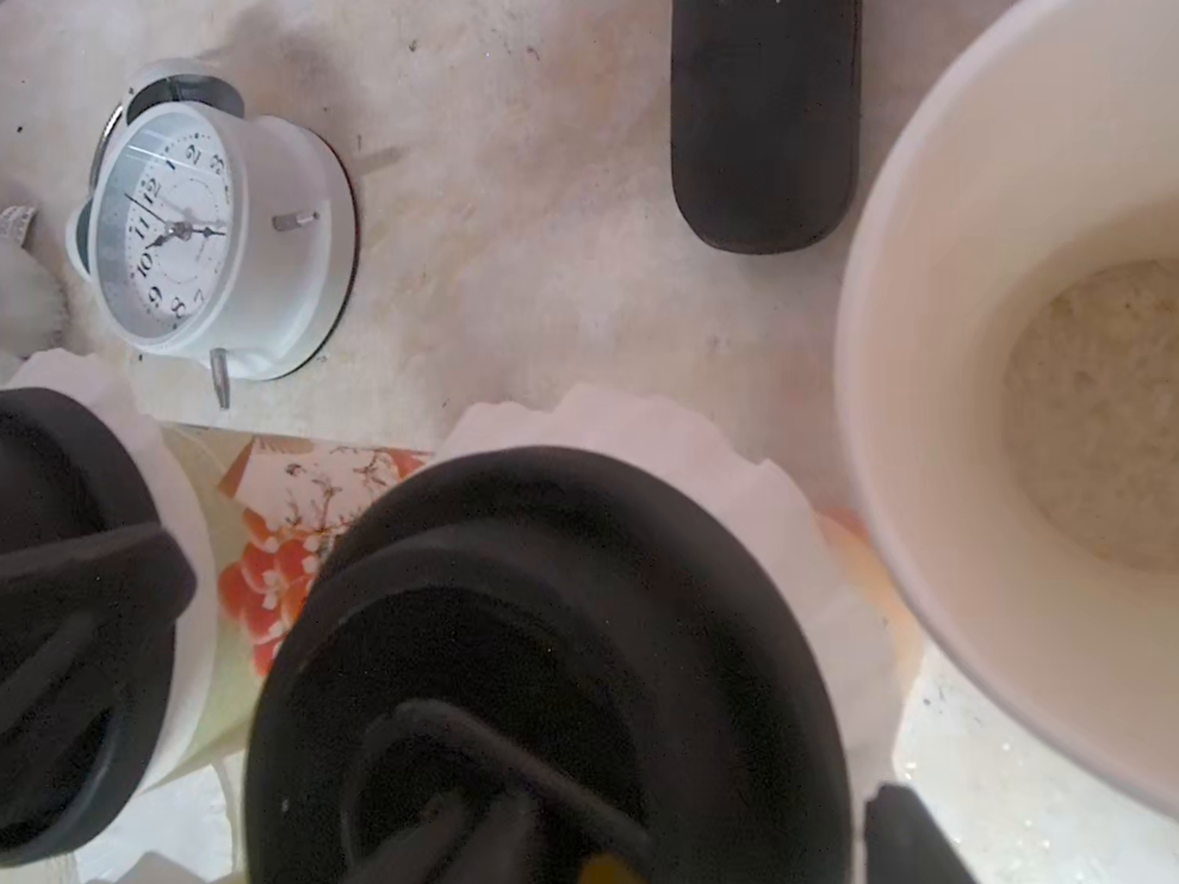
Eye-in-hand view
In this image, the depth of the white alarm clock is roughly 34.7 centimetres.
The width across the white alarm clock works out to 13.0 centimetres.
